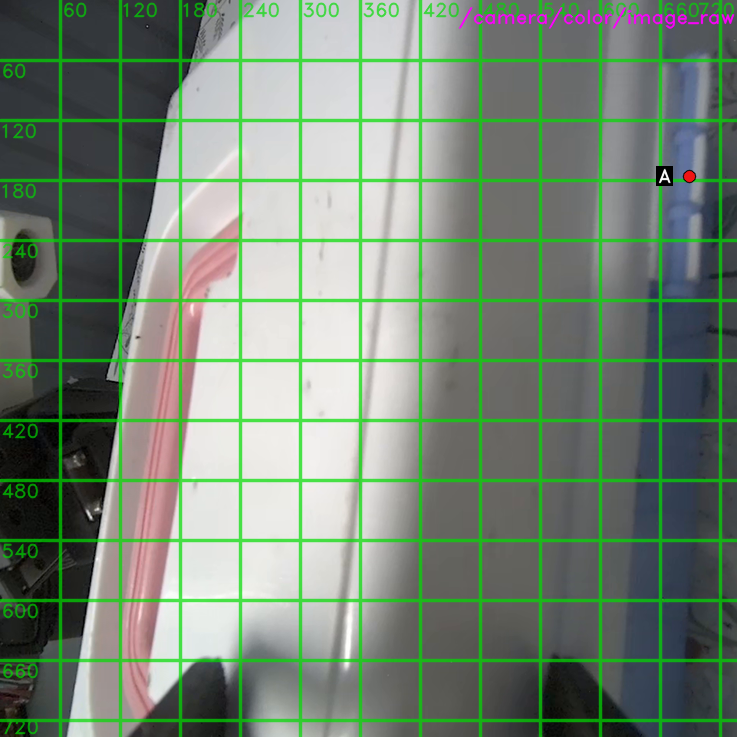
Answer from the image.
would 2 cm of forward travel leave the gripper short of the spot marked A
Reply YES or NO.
YES
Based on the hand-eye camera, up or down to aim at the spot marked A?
up
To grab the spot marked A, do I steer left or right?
right
